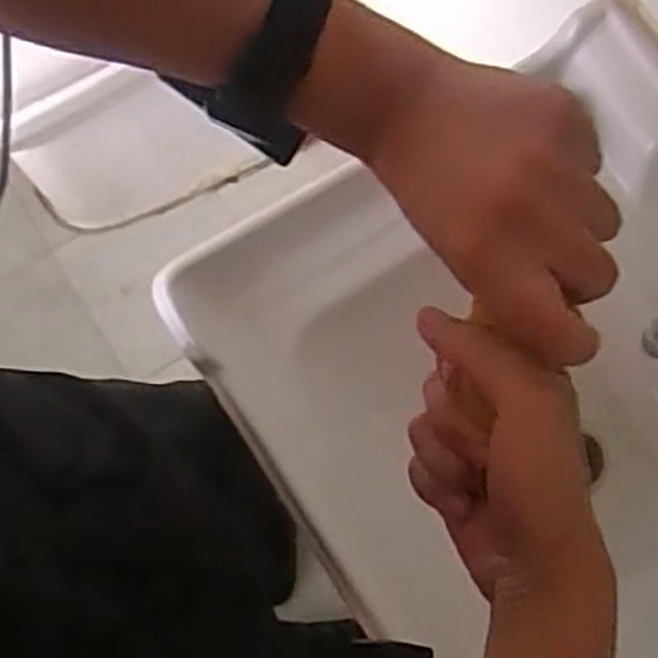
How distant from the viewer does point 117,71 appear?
1.21 meters

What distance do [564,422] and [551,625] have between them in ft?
0.27

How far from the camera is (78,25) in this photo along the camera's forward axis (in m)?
0.35

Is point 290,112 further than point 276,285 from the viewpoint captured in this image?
No

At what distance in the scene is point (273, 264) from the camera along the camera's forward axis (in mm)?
748

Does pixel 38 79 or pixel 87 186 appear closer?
pixel 38 79

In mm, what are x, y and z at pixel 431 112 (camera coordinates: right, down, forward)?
(44, -89, 369)

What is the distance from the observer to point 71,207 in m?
1.56

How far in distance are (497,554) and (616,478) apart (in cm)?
45.4

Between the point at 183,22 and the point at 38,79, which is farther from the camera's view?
the point at 38,79

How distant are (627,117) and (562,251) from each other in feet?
1.52

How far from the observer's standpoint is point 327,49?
37.0cm

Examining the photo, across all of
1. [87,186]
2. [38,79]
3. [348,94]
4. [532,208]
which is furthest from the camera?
[87,186]

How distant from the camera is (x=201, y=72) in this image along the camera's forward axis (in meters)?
0.37

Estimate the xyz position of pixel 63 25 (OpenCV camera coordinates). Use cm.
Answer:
(-9.5, -10.9, 35.4)

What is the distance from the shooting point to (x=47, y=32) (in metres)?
0.35

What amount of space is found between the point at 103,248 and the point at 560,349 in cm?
134.2

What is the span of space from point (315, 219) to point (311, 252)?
1.12 inches

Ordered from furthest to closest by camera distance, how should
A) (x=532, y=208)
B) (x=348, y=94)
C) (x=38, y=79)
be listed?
(x=38, y=79) → (x=348, y=94) → (x=532, y=208)

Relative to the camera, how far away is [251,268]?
74.6 cm

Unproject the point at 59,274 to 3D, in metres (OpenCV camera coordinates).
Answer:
(-0.454, -0.084, 1.592)

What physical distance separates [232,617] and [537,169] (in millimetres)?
262

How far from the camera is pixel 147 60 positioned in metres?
0.37
